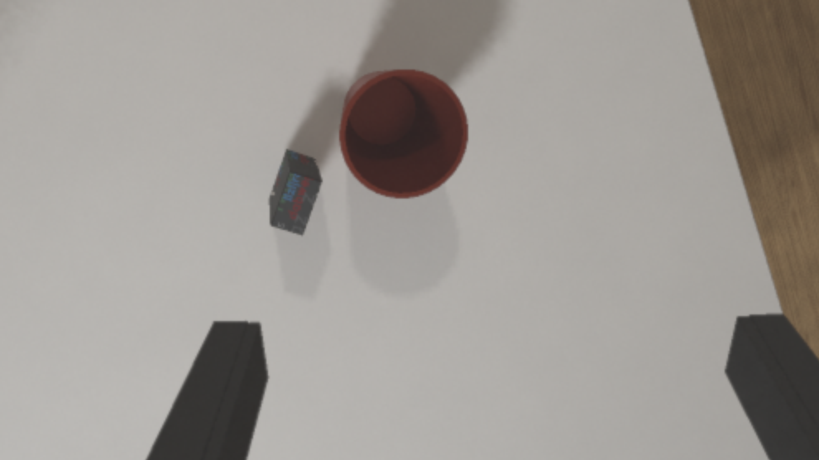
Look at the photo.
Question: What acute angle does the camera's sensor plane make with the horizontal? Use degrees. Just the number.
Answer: 21

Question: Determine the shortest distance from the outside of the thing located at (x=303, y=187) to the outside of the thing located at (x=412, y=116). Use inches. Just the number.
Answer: 0.8

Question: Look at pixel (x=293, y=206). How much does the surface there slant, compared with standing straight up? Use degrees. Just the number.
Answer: 90

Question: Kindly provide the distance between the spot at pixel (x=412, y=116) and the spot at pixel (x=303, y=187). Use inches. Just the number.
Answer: 3.8

